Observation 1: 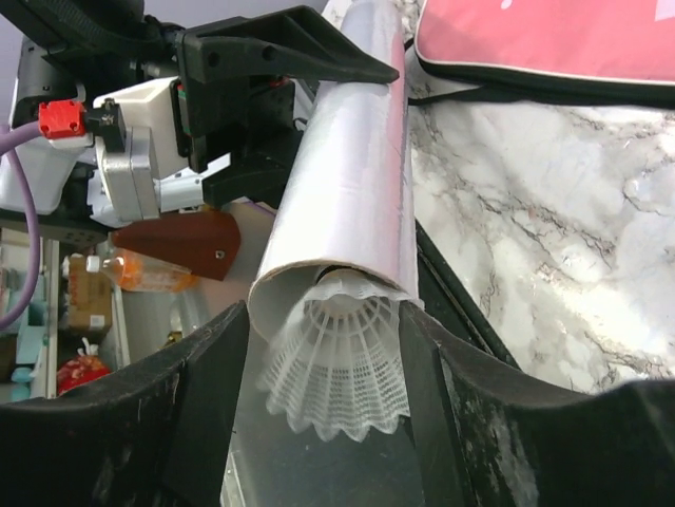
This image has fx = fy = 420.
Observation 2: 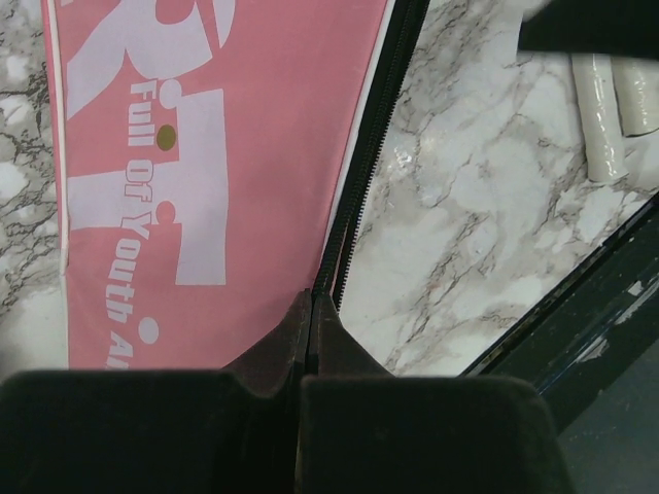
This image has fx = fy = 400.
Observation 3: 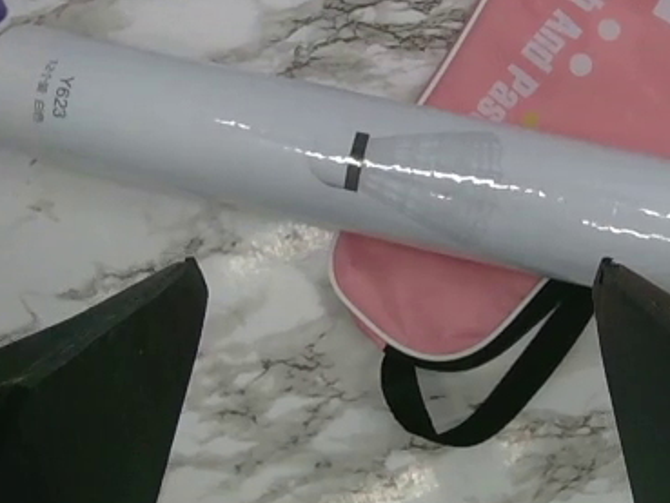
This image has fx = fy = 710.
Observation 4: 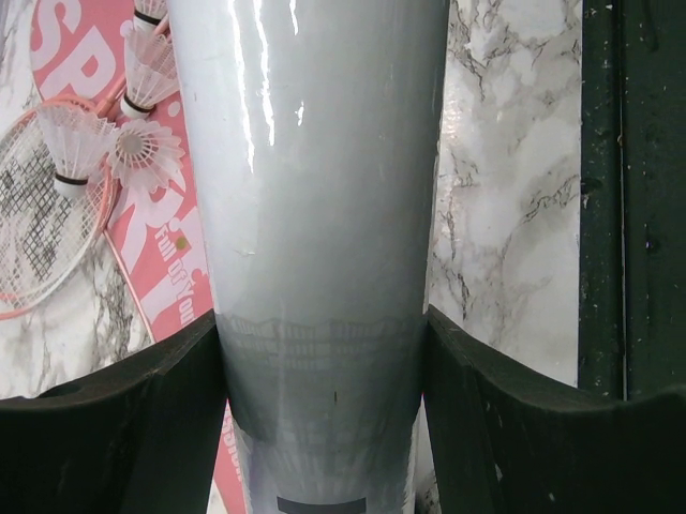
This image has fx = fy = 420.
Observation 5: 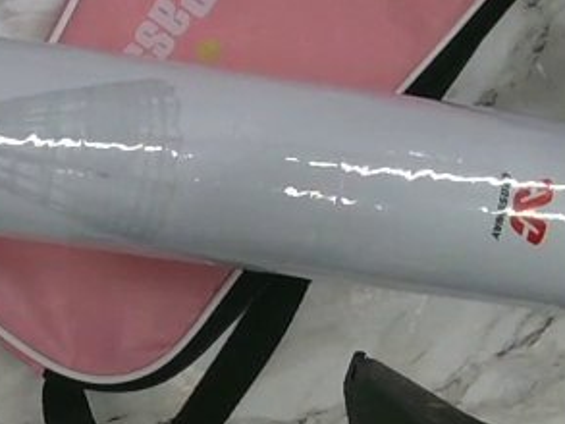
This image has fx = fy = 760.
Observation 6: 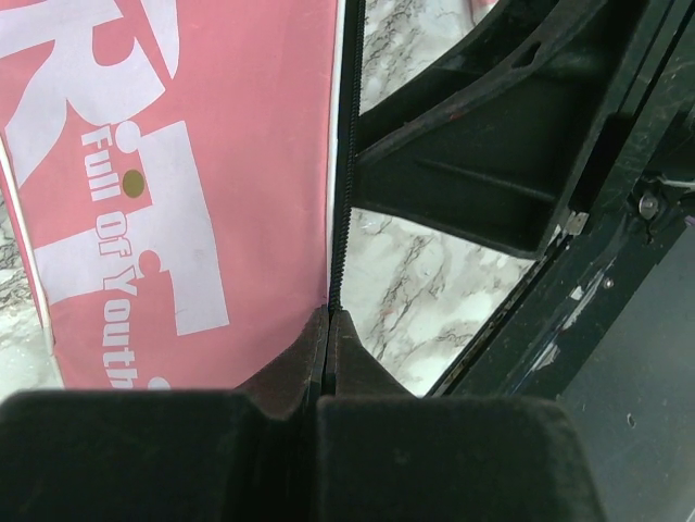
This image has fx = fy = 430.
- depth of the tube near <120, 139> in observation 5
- 22.2 centimetres
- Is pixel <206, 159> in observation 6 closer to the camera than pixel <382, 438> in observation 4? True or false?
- false
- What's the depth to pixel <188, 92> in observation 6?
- 16.0 centimetres
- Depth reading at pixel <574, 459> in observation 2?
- 44.1 centimetres
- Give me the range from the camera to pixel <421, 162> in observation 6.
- 14.8 centimetres
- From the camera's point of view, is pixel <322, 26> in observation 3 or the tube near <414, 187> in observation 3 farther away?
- pixel <322, 26> in observation 3
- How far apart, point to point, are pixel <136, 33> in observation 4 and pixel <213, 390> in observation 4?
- 37.1 centimetres
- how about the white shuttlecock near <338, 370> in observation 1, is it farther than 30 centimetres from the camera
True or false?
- false
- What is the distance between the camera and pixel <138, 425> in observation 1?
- 6.8 centimetres
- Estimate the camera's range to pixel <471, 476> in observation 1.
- 7.0 centimetres
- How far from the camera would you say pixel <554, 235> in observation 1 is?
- 33.5 centimetres
